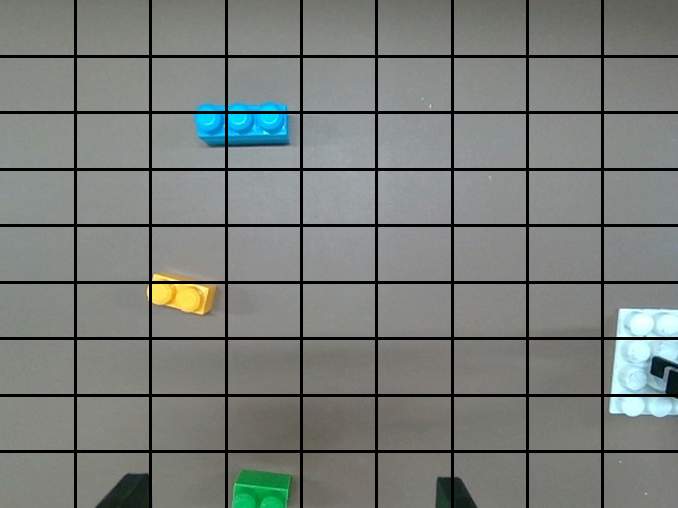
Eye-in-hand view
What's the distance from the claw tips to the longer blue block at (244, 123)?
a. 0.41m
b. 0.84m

a. 0.41m

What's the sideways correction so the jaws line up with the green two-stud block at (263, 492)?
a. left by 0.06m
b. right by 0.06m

a. left by 0.06m

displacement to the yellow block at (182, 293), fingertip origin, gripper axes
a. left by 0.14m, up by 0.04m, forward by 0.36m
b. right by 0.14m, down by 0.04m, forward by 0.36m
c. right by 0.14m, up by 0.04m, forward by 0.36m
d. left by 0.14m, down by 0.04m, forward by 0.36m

a. left by 0.14m, up by 0.04m, forward by 0.36m

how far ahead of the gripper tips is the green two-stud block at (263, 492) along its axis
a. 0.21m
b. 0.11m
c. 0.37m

c. 0.37m

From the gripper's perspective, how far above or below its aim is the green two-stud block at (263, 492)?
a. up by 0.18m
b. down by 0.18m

b. down by 0.18m

